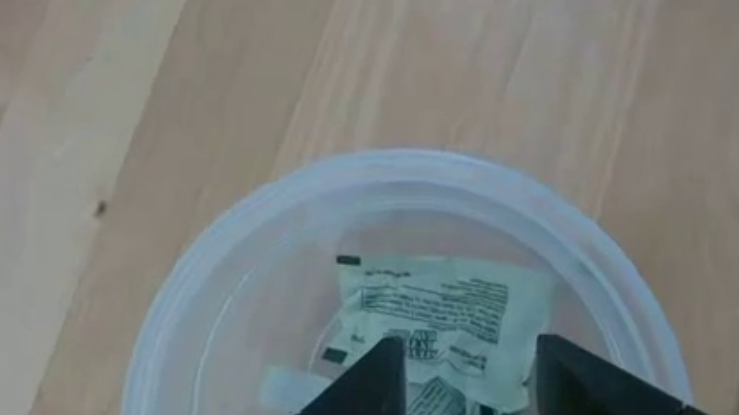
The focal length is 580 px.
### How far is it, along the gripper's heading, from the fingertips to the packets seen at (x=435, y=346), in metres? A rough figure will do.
0.02 metres

